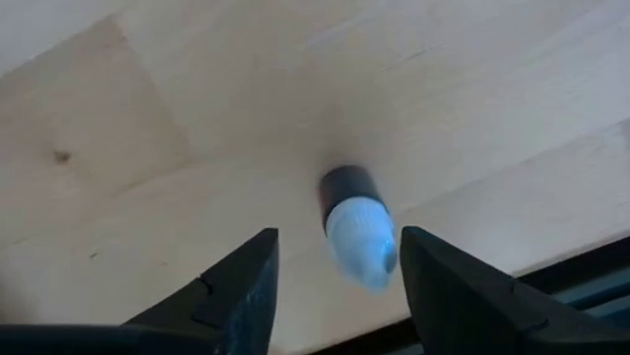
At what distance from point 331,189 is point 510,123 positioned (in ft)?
0.22

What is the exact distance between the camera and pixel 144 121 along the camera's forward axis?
128mm

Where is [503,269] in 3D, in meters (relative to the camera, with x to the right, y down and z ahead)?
(0.079, 0.038, 0.171)

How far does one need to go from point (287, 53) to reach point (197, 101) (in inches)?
1.30

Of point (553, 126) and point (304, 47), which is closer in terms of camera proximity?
point (304, 47)

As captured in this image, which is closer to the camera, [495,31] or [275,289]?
[275,289]

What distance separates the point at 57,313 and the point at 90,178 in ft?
0.21

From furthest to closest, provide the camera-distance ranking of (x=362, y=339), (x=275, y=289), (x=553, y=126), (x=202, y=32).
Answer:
(x=362, y=339) > (x=553, y=126) > (x=202, y=32) > (x=275, y=289)

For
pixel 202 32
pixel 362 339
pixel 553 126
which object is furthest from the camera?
pixel 362 339

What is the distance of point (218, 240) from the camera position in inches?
5.89

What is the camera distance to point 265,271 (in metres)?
0.08

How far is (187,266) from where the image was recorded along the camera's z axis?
0.15m

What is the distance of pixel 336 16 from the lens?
0.12m

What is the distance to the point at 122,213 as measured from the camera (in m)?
0.14

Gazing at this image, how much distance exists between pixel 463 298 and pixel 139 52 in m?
0.11

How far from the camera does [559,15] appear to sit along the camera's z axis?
13.2 cm

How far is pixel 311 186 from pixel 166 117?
0.06 meters

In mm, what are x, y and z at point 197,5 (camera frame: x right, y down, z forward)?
(-35, -52, 117)

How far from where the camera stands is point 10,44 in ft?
0.37

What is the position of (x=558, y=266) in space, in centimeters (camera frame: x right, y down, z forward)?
(10.1, 3.7, 17.2)

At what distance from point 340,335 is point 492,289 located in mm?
117

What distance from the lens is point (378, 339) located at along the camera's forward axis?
0.18 metres

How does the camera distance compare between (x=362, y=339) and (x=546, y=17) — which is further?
(x=362, y=339)
